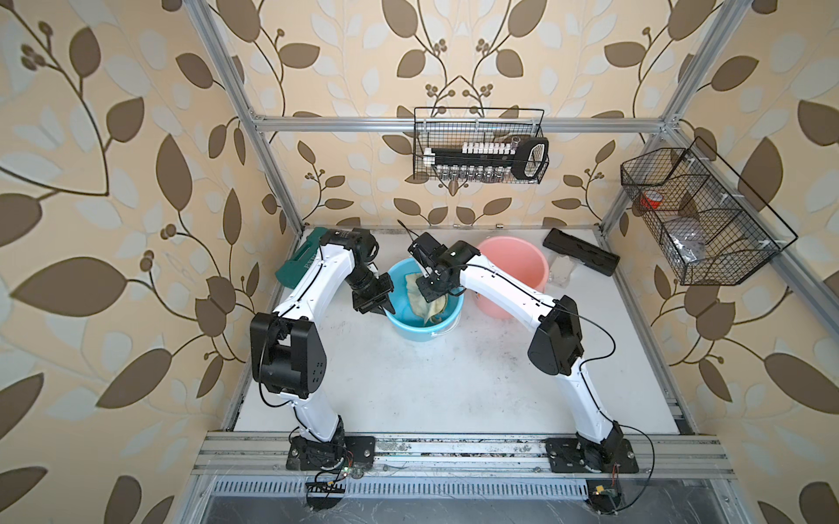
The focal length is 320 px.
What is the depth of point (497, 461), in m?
0.743
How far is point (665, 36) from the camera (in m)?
0.780
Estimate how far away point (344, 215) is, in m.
1.228
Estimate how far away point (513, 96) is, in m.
0.885
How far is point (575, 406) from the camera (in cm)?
62.2
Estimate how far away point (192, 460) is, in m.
0.745
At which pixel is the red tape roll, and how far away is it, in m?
(649, 198), 0.889 m
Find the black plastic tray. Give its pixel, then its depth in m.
(604, 262), 1.093 m
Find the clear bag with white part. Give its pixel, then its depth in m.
(559, 275), 1.039 m
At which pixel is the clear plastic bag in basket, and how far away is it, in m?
(691, 247), 0.732 m
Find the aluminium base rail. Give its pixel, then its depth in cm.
(696, 468), 74.3 cm
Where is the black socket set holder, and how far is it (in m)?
(526, 156), 0.847 m
